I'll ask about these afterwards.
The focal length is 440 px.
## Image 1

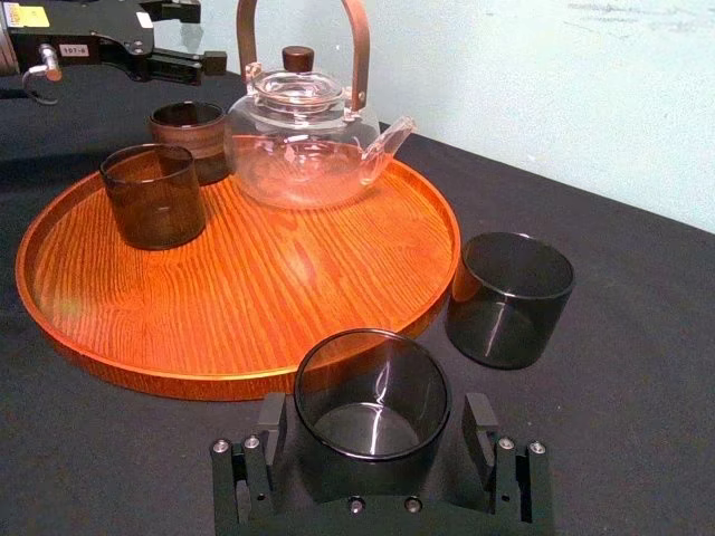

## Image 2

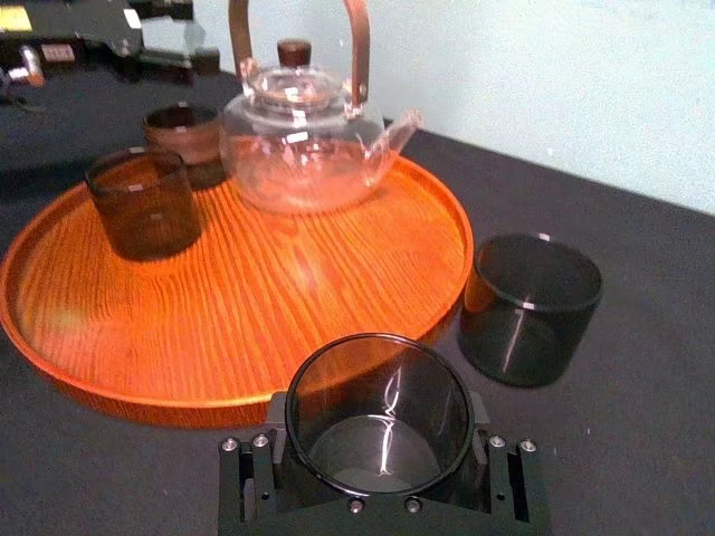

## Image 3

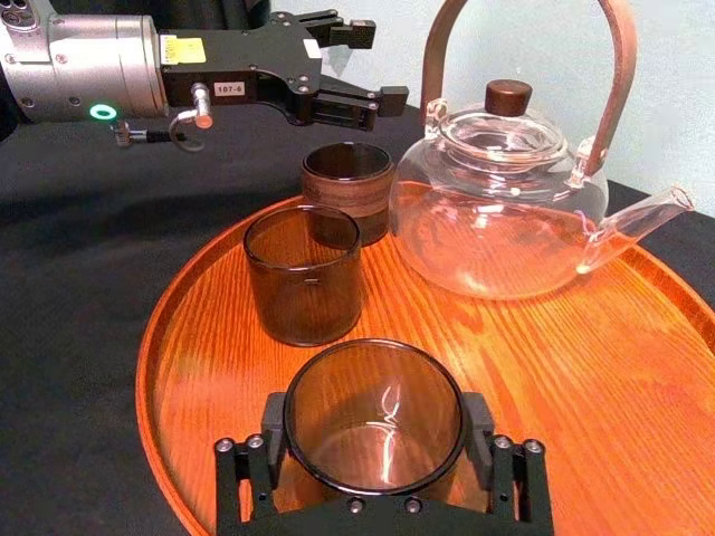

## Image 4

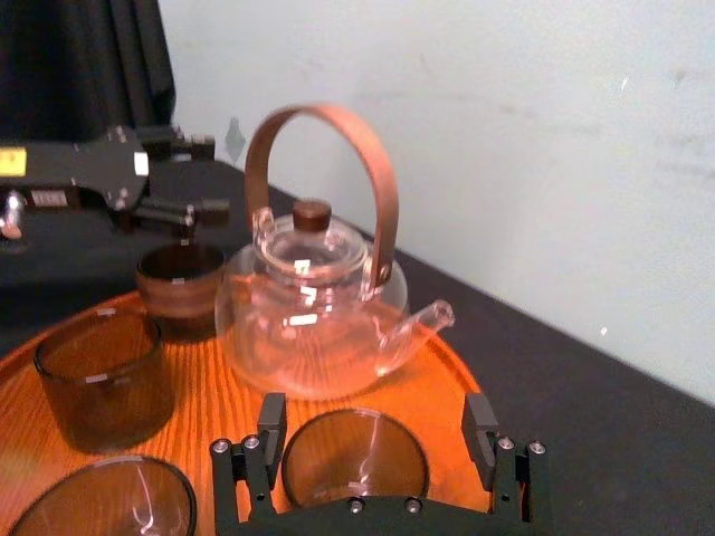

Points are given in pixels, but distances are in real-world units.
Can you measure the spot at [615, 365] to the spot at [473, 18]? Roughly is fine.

330 millimetres

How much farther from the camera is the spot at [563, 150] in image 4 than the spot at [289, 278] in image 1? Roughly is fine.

50 millimetres

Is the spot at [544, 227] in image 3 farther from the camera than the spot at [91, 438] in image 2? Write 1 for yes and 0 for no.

1

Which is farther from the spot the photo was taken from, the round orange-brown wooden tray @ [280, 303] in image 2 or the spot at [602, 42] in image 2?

the spot at [602, 42] in image 2

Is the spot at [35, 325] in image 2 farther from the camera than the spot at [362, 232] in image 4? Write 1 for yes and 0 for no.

0

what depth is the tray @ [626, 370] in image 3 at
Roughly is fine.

242 millimetres

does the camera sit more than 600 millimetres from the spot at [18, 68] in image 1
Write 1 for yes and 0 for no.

0

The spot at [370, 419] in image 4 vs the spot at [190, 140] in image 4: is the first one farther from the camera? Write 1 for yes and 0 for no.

0

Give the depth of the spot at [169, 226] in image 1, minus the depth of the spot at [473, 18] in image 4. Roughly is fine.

-65 millimetres

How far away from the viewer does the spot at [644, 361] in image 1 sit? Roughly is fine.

278 millimetres

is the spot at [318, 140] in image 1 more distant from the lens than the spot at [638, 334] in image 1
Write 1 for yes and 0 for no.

1

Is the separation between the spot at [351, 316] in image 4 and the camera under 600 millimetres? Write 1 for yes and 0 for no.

1

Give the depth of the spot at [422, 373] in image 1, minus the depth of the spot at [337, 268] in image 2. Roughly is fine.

-122 millimetres

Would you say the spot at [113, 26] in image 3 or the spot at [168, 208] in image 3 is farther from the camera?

the spot at [168, 208] in image 3

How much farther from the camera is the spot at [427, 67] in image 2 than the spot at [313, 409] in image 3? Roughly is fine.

322 millimetres

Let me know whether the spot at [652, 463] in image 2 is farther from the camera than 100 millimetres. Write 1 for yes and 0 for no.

1

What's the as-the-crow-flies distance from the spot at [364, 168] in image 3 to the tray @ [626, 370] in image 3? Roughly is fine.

231 millimetres

